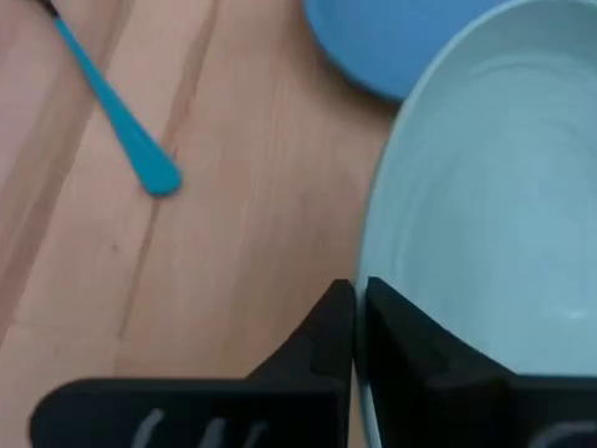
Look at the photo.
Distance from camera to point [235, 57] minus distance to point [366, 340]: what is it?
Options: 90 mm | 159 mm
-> 159 mm
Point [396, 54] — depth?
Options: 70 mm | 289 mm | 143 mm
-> 289 mm
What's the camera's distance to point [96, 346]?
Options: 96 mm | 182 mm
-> 182 mm
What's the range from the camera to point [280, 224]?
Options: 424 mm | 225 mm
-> 225 mm
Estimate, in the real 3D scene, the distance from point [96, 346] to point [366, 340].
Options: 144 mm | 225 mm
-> 144 mm
